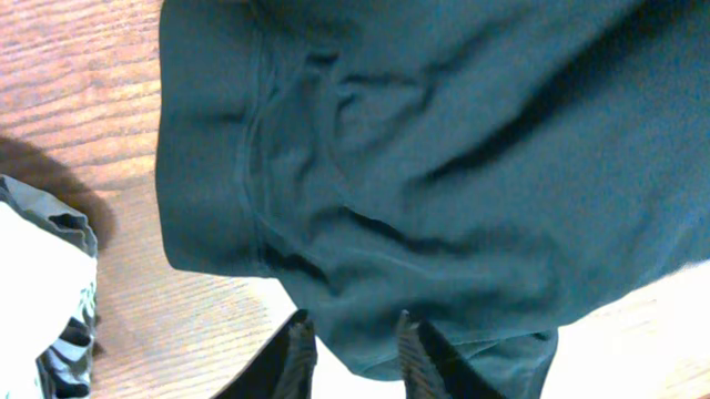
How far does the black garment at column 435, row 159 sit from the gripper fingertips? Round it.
Roughly 20 centimeters.

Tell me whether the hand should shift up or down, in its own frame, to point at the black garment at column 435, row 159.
Down.

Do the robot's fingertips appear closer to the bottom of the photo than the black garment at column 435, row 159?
Yes.

